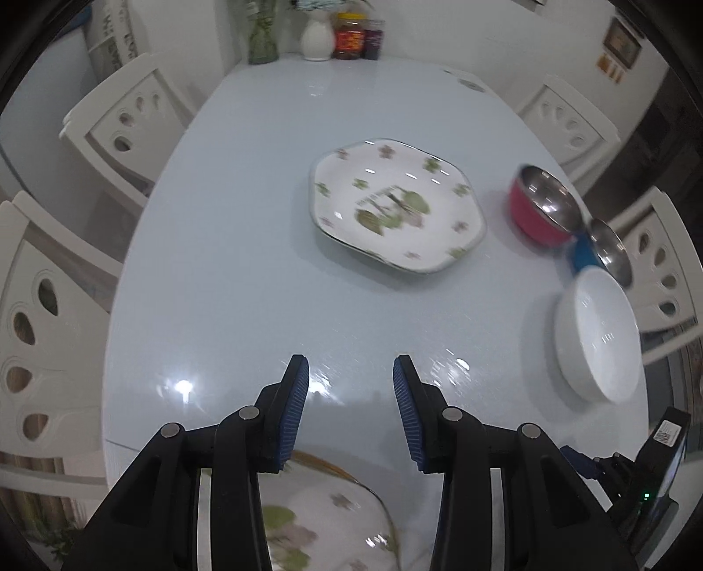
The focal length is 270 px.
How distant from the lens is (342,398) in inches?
8.23

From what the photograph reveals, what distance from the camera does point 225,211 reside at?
0.282 metres

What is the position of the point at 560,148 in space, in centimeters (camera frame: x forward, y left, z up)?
(53.1, -63.2, 43.1)

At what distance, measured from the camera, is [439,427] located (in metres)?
0.074

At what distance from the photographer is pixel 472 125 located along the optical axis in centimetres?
42.6

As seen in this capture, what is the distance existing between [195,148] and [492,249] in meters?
0.458

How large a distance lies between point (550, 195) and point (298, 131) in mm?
391

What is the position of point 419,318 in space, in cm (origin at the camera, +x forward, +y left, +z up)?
(24.4, -6.6, -2.4)

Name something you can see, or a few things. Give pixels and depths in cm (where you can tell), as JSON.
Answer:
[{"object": "glass vase", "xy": [263, 39]}, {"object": "pale glossy table", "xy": [246, 219], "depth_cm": 27.9}, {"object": "red steel-lined bowl", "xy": [540, 206]}, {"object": "floral plate", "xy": [395, 206], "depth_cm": 28.7}, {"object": "blue steel-lined bowl", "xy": [602, 250]}, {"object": "white bowl", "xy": [597, 333]}]

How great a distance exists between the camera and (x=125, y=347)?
20.4 cm

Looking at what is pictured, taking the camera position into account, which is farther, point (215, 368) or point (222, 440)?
point (215, 368)

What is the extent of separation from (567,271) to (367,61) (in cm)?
72.5

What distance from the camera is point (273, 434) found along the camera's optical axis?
0.071 m

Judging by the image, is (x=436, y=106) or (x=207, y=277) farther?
(x=436, y=106)

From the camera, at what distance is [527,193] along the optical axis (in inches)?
10.08

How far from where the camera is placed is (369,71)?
512 mm

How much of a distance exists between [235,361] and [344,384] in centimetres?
9.6

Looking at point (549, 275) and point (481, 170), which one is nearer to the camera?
point (549, 275)
